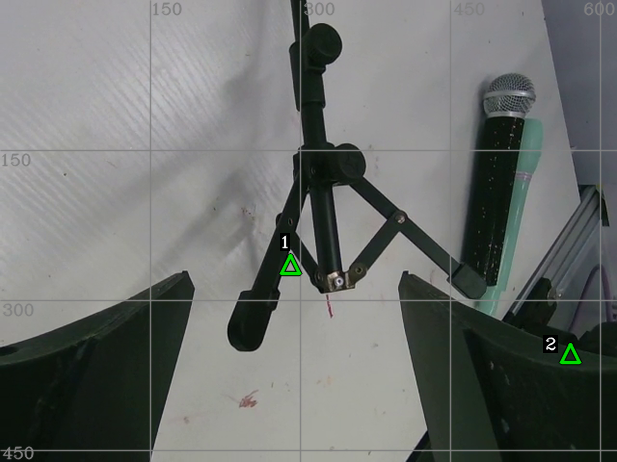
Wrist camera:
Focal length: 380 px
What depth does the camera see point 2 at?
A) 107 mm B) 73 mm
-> B
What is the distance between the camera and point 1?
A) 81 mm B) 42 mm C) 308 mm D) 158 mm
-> C
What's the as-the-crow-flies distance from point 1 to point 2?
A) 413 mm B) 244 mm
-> B
